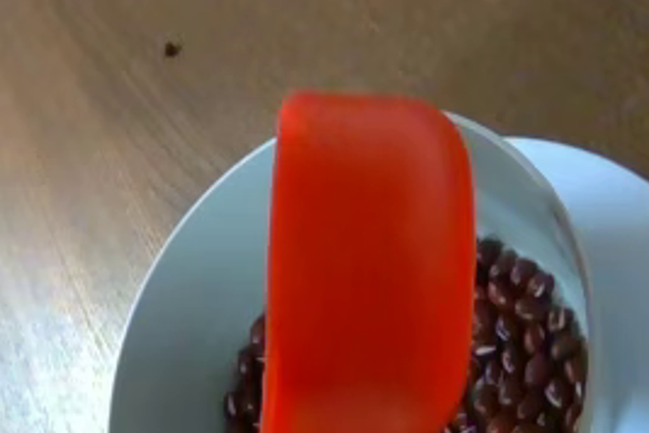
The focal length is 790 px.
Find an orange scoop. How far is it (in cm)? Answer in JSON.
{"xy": [370, 263], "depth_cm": 9.9}
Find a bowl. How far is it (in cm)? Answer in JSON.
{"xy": [202, 288], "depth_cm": 20.9}
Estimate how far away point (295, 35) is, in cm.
33.9
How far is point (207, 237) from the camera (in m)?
0.204
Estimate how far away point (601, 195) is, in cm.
18.5
